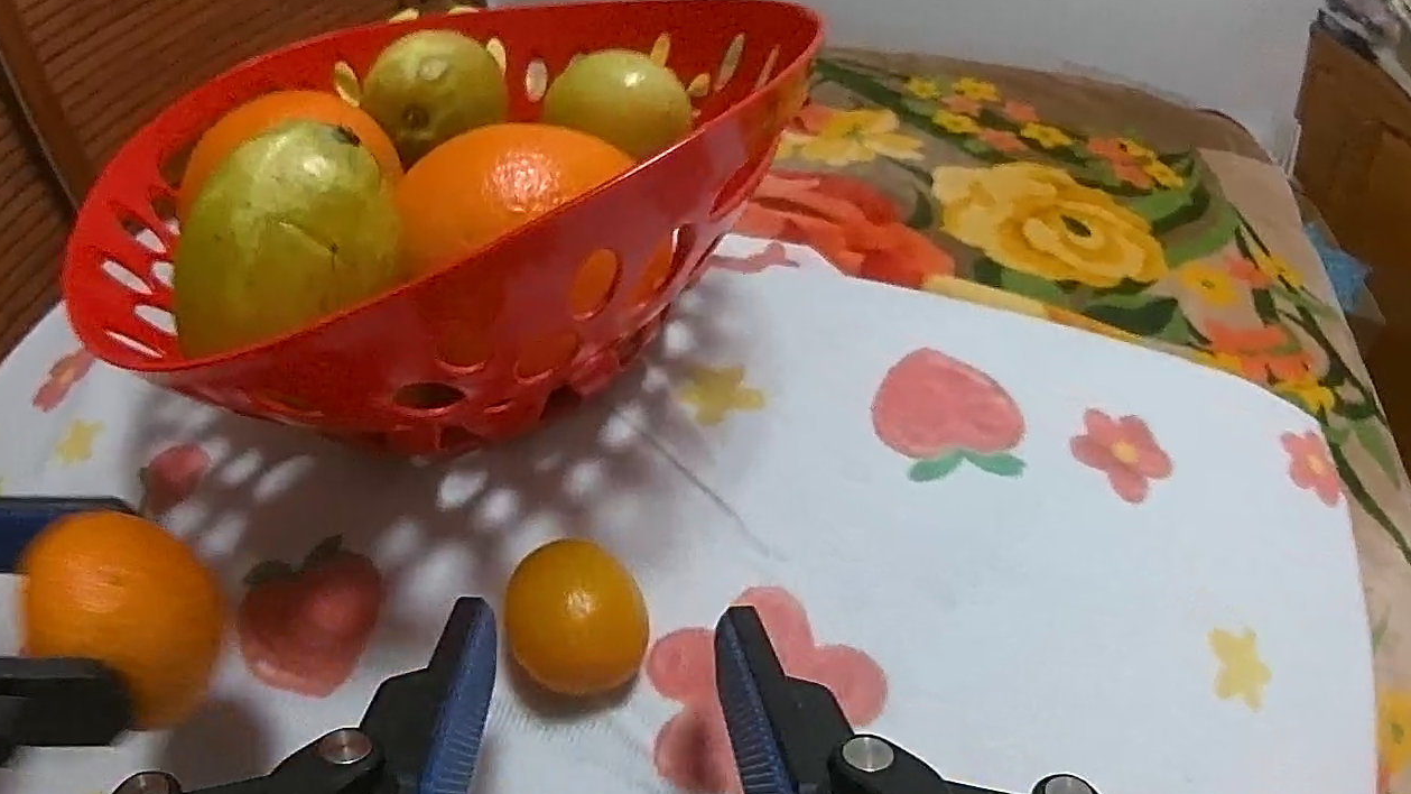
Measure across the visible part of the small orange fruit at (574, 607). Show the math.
Real span ≈ 3.5 cm
Edges: (568, 539), (583, 699)
Span in pixels = sqrt((583 - 568)^2 + (699 - 539)^2) = 161 px
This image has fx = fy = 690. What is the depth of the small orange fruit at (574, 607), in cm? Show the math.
Depth = focal length * real span / span in pixels = 690 * 3.5 / 161 = 15.0 cm
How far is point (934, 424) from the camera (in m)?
0.186
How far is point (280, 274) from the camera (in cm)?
12.3
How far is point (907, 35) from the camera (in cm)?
152.9
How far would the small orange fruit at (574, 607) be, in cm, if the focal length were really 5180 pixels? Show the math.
Depth = focal length * real span / span in pixels = 5180 * 3.5 / 161 = 112.6 cm
